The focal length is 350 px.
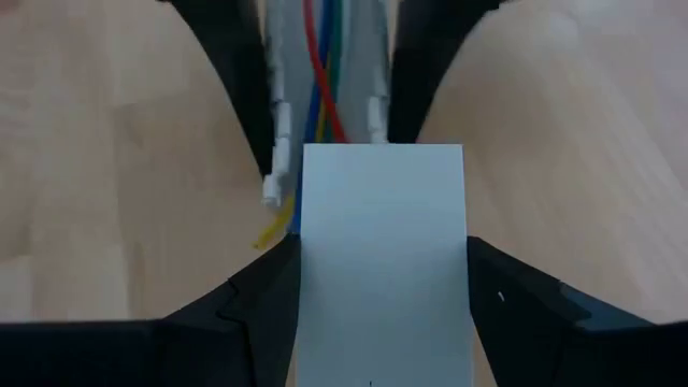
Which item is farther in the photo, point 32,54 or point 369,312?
point 32,54

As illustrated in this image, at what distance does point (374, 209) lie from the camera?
106 mm

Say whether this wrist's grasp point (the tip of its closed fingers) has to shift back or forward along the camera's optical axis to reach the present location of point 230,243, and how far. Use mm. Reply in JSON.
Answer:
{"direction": "forward", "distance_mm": 47}

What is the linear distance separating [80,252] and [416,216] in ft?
0.525

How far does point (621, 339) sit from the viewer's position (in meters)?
0.049

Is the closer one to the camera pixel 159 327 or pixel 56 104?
pixel 159 327

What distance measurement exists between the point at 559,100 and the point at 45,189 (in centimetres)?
26.2

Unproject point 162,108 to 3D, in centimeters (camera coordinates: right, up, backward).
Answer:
(-10.1, 4.8, -19.0)

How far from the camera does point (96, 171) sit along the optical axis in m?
0.180

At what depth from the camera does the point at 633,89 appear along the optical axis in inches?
6.36

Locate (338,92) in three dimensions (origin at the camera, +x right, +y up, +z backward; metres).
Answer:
(-0.003, 0.040, -0.135)

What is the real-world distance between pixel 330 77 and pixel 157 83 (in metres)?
0.122

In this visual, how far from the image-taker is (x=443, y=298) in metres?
0.100

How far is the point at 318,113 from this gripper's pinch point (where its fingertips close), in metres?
0.060

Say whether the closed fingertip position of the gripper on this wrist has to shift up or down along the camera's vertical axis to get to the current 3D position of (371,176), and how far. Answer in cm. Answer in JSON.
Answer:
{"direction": "up", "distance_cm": 2.4}

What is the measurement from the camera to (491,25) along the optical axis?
0.185m

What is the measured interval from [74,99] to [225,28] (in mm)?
152

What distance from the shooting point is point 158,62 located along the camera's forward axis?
20.3cm

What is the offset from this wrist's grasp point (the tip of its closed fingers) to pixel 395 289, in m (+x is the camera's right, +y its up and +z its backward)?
(0.004, -0.009, 0.008)

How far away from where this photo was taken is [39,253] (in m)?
0.166

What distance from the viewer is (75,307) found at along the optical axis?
154 millimetres

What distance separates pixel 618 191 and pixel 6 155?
307 millimetres

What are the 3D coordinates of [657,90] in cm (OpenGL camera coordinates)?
(14.5, 4.8, -16.0)

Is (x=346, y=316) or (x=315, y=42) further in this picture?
(x=315, y=42)

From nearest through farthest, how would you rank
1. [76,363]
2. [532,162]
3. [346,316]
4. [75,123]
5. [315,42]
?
1. [76,363]
2. [346,316]
3. [315,42]
4. [532,162]
5. [75,123]

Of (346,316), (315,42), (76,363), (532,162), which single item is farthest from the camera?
(532,162)

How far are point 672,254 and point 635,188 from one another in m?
0.028
